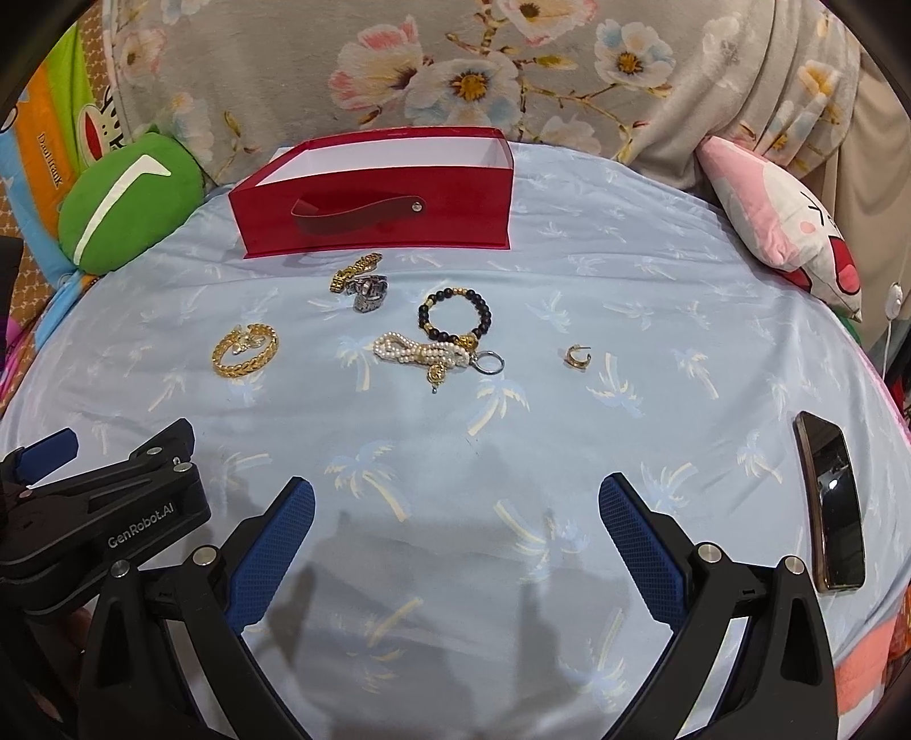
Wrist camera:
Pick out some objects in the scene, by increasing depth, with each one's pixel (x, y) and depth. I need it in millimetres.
- floral blanket: [458, 574], 150 mm
- black bead bracelet: [470, 341], 250 mm
- gold chain bracelet: [238, 340], 261 mm
- silver metal jewelry: [370, 291], 288 mm
- red box: [447, 186], 306 mm
- gold chain bracelet: [367, 263], 326 mm

